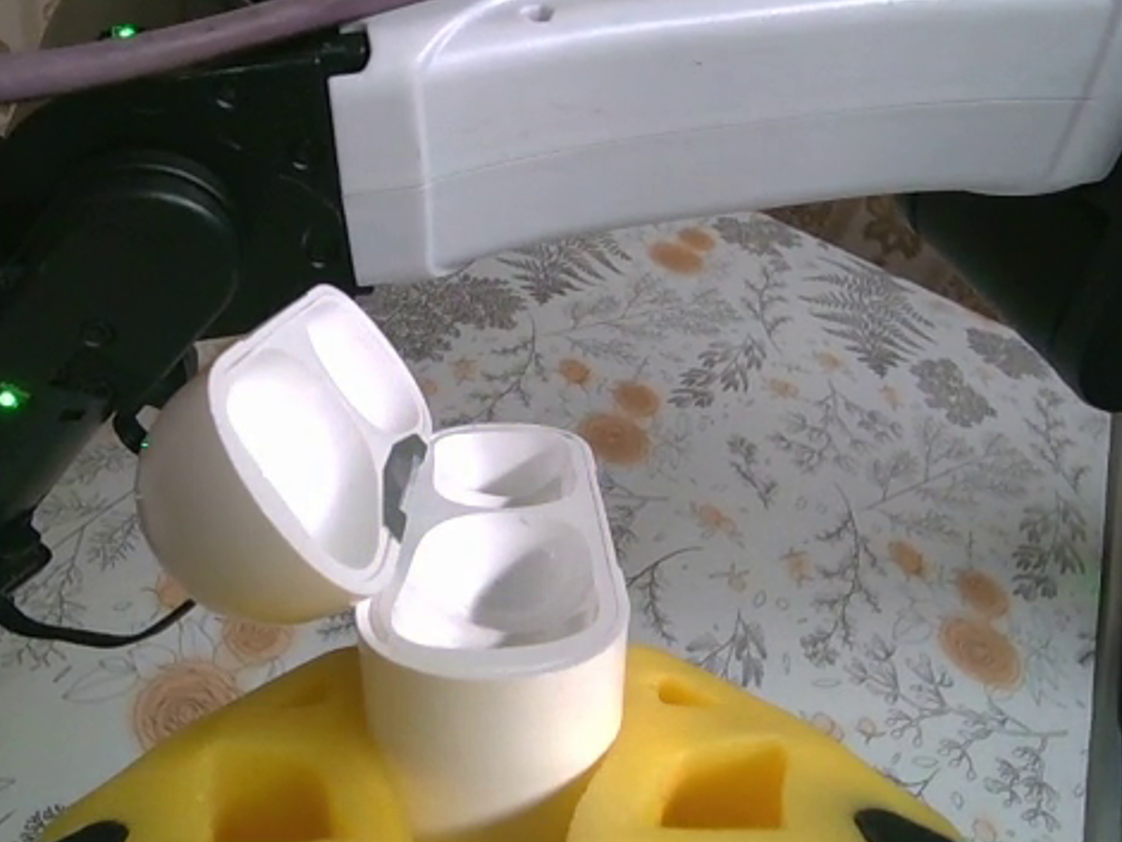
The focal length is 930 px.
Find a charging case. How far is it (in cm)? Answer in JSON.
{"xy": [488, 714], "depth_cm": 6.4}
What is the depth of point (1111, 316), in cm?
23.1
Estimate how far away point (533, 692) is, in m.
0.06
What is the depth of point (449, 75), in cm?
17.1
